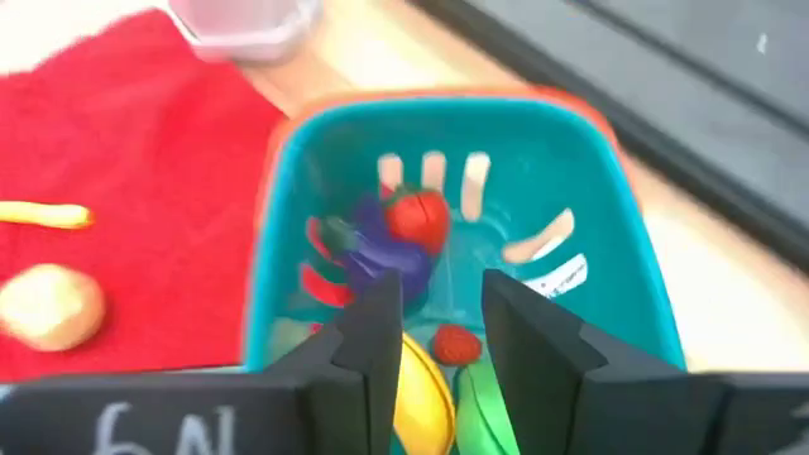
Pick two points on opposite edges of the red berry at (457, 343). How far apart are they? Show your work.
Real size ≈ 2.2 cm
Edges: (457, 325), (457, 365)
Apparent size = 365 - 325 = 40 px
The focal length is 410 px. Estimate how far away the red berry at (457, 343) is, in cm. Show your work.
Distance from the camera = focal length × real size / apparent size = 410 × 2.2 / 40 = 22.6 cm
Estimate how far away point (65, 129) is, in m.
0.295
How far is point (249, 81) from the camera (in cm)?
32.5
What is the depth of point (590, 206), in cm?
20.0
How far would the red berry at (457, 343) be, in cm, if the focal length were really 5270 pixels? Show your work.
Distance from the camera = focal length × real size / apparent size = 5270 × 2.2 / 40 = 289.9 cm
